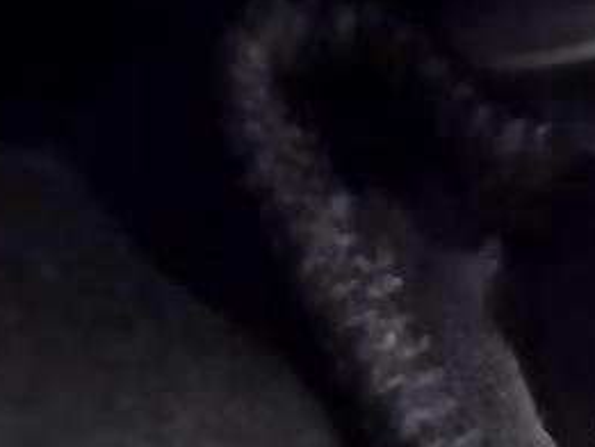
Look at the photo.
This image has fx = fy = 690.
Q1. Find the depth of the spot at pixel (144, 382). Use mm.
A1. Around 50 millimeters.

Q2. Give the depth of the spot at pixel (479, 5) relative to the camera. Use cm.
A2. Around 5.7 centimeters.

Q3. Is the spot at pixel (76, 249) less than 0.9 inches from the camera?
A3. No.

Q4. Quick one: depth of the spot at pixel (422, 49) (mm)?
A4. Around 65 millimeters.

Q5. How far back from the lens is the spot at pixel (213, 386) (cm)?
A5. Around 5.3 centimeters.

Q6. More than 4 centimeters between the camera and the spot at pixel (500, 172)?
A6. Yes.

